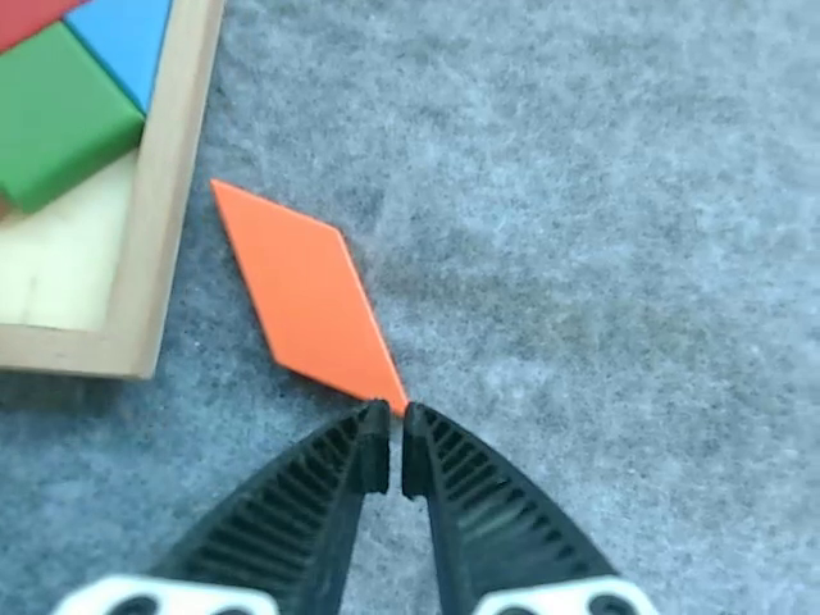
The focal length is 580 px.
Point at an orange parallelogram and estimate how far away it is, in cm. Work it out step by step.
Location: (309, 295)
Endpoints: (258, 316), (359, 276)
Size in pixels = √((359 - 258)² + (316 - 276)²) = 109 px
Actual size ≈ 2.5 cm
Distance = focal length · actual size / size in pixels = 580 · 2.5 / 109 = 13.3 cm
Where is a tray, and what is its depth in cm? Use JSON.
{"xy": [160, 218], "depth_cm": 13.7}
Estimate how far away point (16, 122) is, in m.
0.134
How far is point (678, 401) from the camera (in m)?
0.149
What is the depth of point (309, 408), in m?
0.140
